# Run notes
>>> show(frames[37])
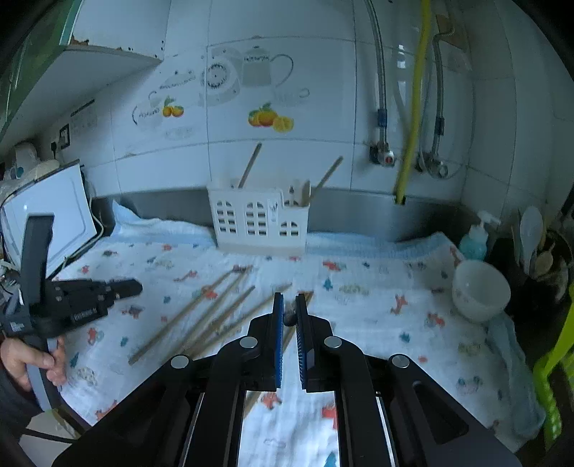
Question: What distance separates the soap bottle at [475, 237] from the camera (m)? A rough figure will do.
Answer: The camera is 0.33 m from the soap bottle at [475, 237].

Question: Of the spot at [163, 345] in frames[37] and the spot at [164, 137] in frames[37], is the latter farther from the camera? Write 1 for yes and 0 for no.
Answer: 1

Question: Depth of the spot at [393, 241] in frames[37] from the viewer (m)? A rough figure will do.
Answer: Approximately 0.51 m.

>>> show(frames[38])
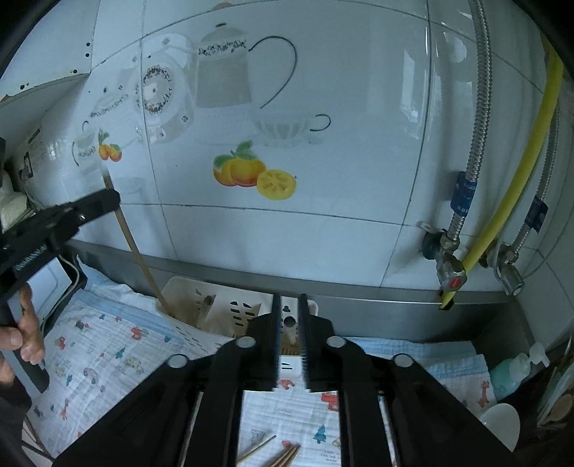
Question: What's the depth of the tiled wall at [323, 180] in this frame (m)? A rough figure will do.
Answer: 0.23 m.

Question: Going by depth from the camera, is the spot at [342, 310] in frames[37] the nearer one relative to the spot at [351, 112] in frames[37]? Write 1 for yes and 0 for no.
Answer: 1

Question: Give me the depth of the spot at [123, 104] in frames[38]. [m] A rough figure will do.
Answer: 0.19 m, roughly.

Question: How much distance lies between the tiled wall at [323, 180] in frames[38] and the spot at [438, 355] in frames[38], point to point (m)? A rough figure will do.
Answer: Straight line: 0.36 m.

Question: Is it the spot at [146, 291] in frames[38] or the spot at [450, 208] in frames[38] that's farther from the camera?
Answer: The spot at [146, 291] in frames[38], it's more distant.

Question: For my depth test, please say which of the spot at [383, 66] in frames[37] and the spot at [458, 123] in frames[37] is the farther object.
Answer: The spot at [458, 123] in frames[37] is farther.

